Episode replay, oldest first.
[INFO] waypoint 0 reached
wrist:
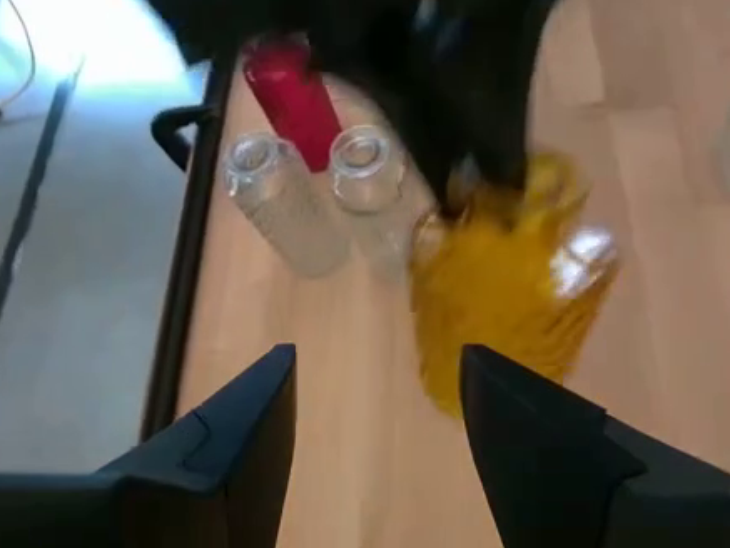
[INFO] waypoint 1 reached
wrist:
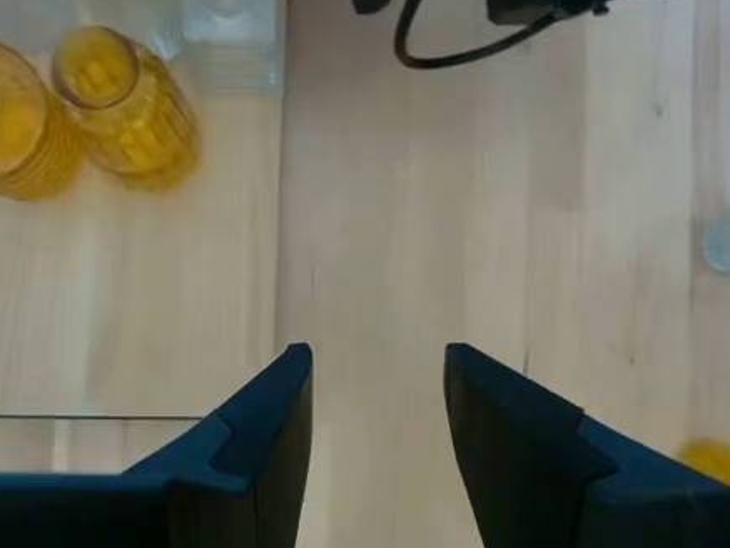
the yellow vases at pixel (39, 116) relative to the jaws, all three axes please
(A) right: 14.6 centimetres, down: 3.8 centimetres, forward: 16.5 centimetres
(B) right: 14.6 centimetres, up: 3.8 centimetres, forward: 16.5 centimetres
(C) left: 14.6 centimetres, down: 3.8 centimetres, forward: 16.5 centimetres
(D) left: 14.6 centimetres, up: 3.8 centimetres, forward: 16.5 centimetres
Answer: D
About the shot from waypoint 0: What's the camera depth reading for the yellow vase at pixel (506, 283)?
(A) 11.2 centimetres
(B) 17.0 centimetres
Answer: B
